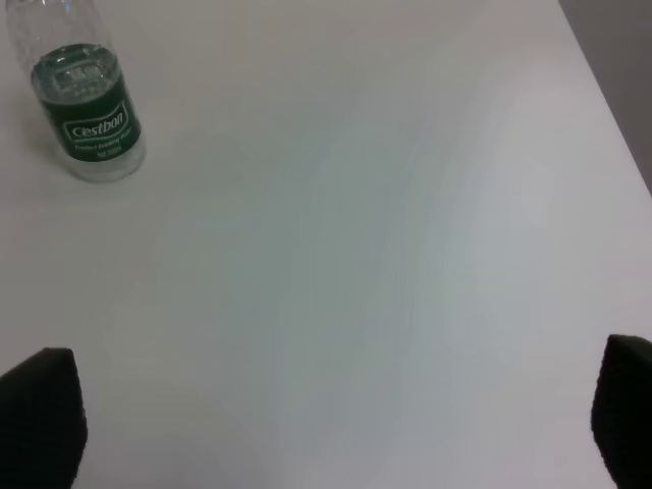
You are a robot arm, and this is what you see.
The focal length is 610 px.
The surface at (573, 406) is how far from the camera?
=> About 33.1 centimetres.
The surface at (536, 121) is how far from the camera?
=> About 47.7 centimetres.
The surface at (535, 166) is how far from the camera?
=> About 44.7 centimetres.
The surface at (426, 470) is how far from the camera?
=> About 30.9 centimetres.
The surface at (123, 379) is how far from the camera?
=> About 33.9 centimetres.
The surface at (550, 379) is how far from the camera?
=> About 34.1 centimetres.
